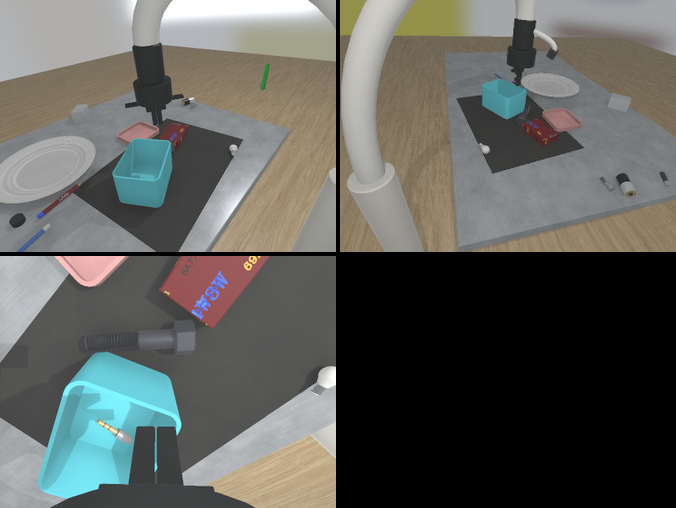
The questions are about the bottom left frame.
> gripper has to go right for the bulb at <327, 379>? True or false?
true
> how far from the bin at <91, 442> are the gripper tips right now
7.2 in
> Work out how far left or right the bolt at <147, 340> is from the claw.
0.4 in to the left
